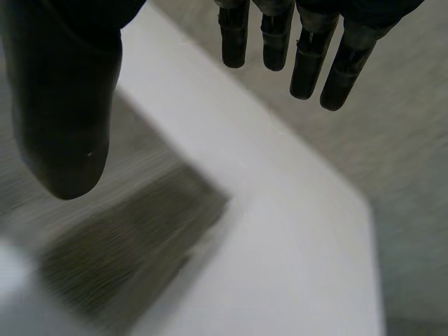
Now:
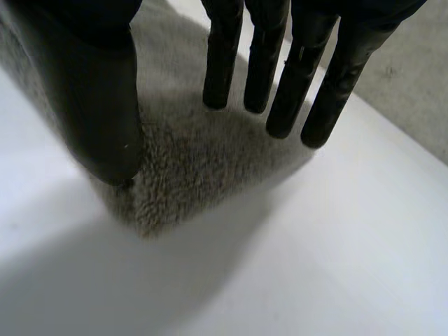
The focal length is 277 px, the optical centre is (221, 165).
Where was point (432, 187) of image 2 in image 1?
[268, 159]
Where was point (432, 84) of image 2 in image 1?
[287, 69]
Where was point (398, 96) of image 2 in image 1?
[263, 79]
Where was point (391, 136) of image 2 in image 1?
[252, 115]
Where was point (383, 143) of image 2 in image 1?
[236, 123]
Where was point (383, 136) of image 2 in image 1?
[242, 115]
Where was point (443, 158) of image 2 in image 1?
[298, 133]
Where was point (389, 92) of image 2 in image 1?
[256, 75]
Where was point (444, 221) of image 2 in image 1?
[257, 187]
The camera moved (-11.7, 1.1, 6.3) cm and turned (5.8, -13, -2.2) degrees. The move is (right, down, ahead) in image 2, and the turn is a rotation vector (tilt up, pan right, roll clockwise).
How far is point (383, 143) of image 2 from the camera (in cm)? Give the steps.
Match in image 1: (236, 123)
Lens distortion: small
Corrected for the turn = (236, 123) rotated by (-5.8, 13, 2.2) degrees = (302, 152)
Shift in x = 302 - 383 = -81 px
Pixels from centre = 302 - 221 = 81 px
Depth = (focal length * move right - pixels from centre * move ahead) / shift = (277 * (-11.7) - 81 * 6.3) / (-81) = (-3240.9 - 510.3) / (-81) = -3751.2 / (-81) = 46.3 cm
